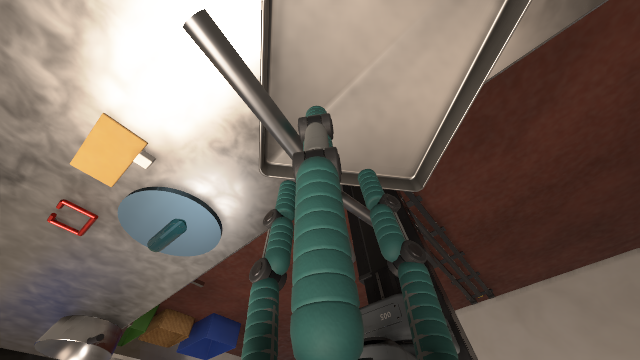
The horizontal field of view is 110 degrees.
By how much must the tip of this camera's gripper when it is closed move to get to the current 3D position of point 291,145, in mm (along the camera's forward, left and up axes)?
(-16, 24, 17)

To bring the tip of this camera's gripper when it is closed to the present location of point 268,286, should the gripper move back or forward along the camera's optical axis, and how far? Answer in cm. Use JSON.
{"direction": "back", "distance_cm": 5.2}

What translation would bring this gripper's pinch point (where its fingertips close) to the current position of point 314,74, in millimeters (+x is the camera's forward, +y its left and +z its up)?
(233, 14, 183)

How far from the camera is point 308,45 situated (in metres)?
0.381

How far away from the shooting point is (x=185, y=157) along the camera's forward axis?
0.517 m

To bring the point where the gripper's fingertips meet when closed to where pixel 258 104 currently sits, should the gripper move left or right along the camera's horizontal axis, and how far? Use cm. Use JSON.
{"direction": "left", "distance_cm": 4.2}

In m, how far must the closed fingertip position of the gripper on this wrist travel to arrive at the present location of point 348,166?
0.367

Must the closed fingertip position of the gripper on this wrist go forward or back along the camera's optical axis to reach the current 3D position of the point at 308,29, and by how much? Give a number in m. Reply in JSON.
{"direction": "forward", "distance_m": 0.192}

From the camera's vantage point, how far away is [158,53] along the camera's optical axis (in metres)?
0.396

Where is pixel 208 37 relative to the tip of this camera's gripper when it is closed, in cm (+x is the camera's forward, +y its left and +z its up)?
(-5.5, 6.3, 6.8)

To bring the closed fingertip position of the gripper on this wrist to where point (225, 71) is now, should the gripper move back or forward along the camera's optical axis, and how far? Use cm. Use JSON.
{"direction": "back", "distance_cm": 4.5}

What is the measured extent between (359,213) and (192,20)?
17.5 centimetres

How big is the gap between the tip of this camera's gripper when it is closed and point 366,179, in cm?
3.4

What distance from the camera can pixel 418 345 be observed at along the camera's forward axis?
93 millimetres

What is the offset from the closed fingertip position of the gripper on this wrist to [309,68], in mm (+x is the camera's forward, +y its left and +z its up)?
(227, 22, 190)

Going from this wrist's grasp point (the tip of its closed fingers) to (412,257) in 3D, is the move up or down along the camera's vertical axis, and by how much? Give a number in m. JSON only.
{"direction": "down", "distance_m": 0.049}

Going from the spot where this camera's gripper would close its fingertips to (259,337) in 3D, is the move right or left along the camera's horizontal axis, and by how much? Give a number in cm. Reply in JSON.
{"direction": "left", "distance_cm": 3.1}

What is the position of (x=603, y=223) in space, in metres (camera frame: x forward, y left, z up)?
(2.000, -2.494, -0.383)
